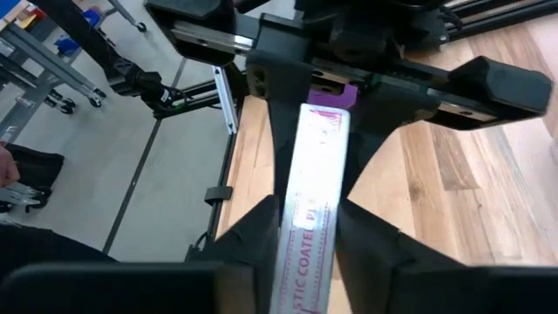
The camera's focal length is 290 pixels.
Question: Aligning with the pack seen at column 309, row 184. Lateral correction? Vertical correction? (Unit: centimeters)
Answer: 0.0 cm right / 1.2 cm up

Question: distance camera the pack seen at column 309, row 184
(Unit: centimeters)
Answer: 10.1 cm

